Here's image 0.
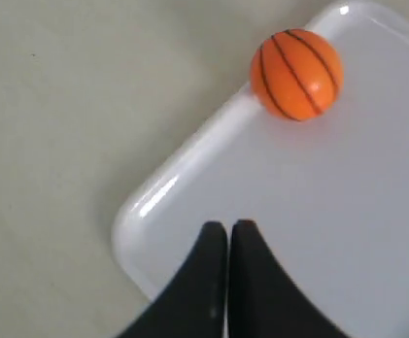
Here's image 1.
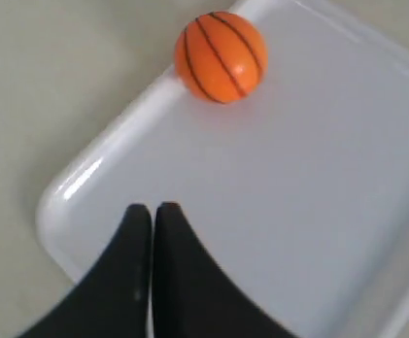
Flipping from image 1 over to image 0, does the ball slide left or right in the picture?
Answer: right
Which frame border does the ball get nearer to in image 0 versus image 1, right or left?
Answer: right
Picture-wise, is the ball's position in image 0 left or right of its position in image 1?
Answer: right
